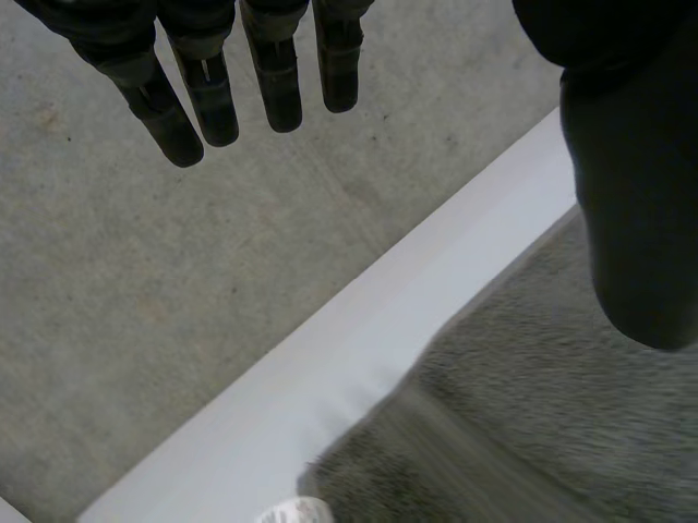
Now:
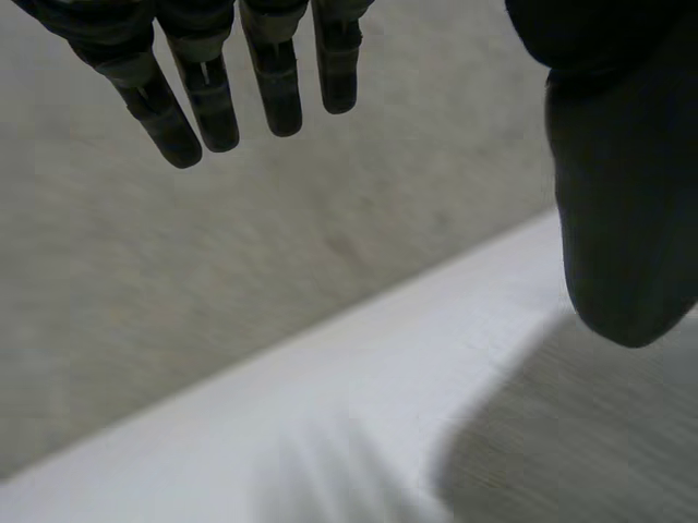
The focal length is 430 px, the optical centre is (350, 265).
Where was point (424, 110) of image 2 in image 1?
[406, 33]
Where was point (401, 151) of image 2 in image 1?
[394, 80]
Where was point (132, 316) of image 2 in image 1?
[169, 309]
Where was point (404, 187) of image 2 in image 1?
[406, 116]
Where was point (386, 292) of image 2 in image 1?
[418, 223]
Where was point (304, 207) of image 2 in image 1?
[313, 158]
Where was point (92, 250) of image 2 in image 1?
[110, 249]
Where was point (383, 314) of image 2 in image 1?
[426, 238]
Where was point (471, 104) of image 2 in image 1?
[450, 17]
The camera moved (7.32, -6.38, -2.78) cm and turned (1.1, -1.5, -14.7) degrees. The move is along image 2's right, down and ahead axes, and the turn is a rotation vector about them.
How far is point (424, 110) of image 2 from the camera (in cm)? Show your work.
Match in image 1: (406, 33)
Lens distortion: small
Corrected for the turn = (406, 33) rotated by (-1.1, 1.5, 14.7) degrees = (473, 65)
Disparity in x = 473 - 424 = 49 px
Pixels from centre = 473 - 350 = 123 px
Depth = (focal length * move right - pixels from centre * move ahead) / disparity = (430 * 7.32 - 123 * (-2.78)) / 49 = (3147.6 - (-341.94)) / 49 = 3489.54 / 49 = 71.2 cm
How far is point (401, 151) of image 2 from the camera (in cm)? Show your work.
Match in image 1: (394, 80)
Lens distortion: small
Corrected for the turn = (394, 80) rotated by (-1.1, 1.5, 14.7) degrees = (449, 107)
Disparity in x = 449 - 401 = 48 px
Pixels from centre = 449 - 350 = 99 px
Depth = (focal length * move right - pixels from centre * move ahead) / disparity = (430 * 7.32 - 99 * (-2.78)) / 48 = (3147.6 - (-275.22)) / 48 = 3422.82 / 48 = 71.3 cm
